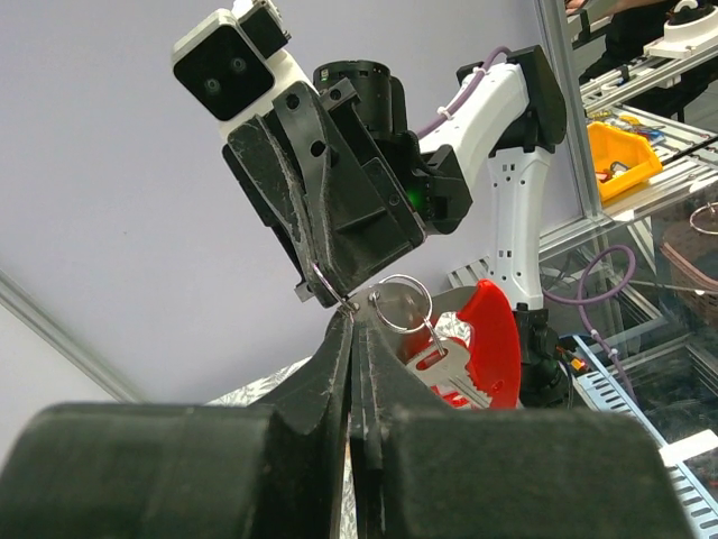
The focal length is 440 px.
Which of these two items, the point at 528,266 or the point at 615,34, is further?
the point at 615,34

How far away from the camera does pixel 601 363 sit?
588 millimetres

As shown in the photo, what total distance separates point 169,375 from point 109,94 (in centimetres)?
56.9

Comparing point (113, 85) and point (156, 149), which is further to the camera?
point (156, 149)

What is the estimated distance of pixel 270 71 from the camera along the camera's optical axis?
23.3 cm

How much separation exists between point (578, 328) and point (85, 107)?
809 mm

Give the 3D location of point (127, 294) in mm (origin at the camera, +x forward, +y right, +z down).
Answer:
(825, -446, 37)

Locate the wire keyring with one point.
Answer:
(401,301)

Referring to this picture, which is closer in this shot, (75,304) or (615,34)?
(75,304)

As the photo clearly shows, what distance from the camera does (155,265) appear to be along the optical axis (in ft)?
2.627

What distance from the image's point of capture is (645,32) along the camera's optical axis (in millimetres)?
1269

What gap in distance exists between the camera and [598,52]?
4.991 ft

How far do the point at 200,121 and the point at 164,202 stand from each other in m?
0.156

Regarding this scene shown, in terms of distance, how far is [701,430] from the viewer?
0.470 m

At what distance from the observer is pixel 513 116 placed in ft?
1.524

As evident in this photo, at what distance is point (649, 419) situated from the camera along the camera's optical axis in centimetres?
50.4

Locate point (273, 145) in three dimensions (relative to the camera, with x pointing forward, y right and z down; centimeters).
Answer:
(20.9, -4.3, -6.2)

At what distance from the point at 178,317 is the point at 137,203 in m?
0.241
